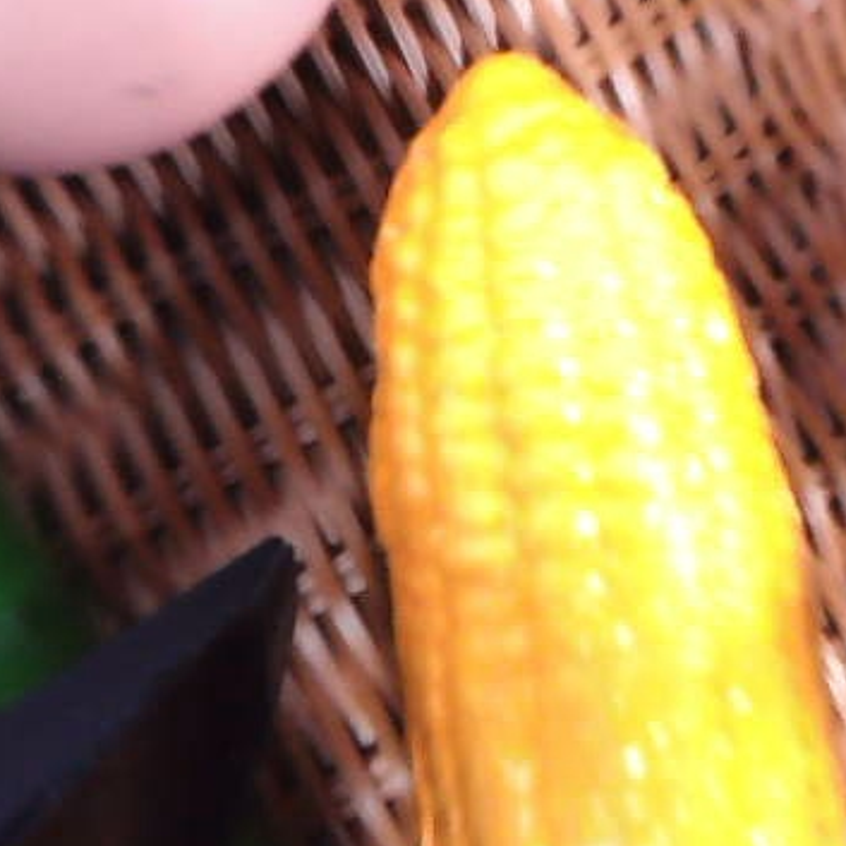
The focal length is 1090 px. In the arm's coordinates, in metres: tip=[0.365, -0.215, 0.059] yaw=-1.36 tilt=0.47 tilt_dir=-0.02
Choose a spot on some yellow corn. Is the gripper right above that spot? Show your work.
Yellow corn: pixel (585, 518)
Going straight down, the gripper lands at: (587, 562)
Gap right in the image ≈ -0.002 m
Gap up in the image ≈ 0.008 m
Image right, in the arm's axes = (cos(yaw), sin(yaw)) = (cos(-1.36), sin(-1.36)) = (0.209, -0.978)
Image up, in the arm's axes = (-sin(yaw), cos(yaw)) = (0.978, 0.209)
Move = gap right · image right + gap up · image up = -0.002 · (0.209, -0.978) + 0.008 · (0.978, 0.209) = (0.007, 0.004) m
New position = tip + move = (0.365, -0.215) + (0.007, 0.004) = (0.372, -0.211) m
Distance to move = √(0.007² + 0.004²) = 0.008 m
Lined up (within 0.02 m)? 0.008 < 0.02, so yes
